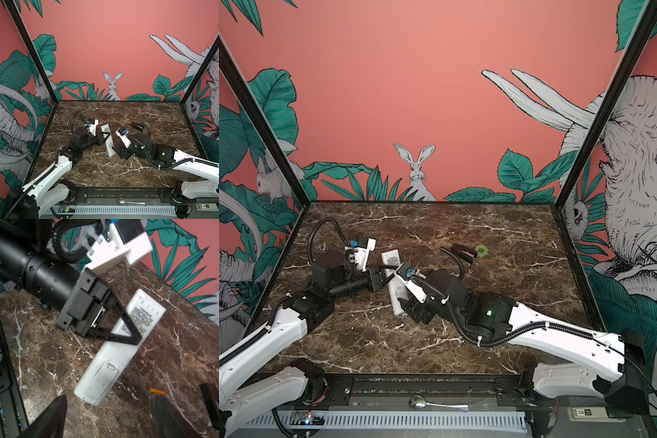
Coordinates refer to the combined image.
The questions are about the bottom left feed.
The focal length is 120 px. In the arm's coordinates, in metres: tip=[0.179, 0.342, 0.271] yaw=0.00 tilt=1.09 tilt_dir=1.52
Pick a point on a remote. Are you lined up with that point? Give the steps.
Remote: pixel (111, 355)
Where the gripper would land if it went straight down: (97, 418)
Gap right in the image: about 0.012 m
Gap up in the image: about 0.066 m
Image right, in the arm's axes = (cos(yaw), sin(yaw)) = (cos(0.00), sin(0.00)) = (1.000, 0.000)
Image up, in the arm's axes = (-sin(yaw), cos(yaw)) = (0.000, 1.000)
Move = gap right * image right + gap up * image up = 0.012 * (1.000, 0.000) + 0.066 * (0.000, 1.000) = (0.012, 0.066) m
Goal = tip + move = (0.179, 0.342) + (0.012, 0.066) = (0.191, 0.408) m
Distance to move = sqrt(0.012^2 + 0.066^2) = 0.067 m
Lined up (within 0.02 m)? 0.067 >= 0.02, so no
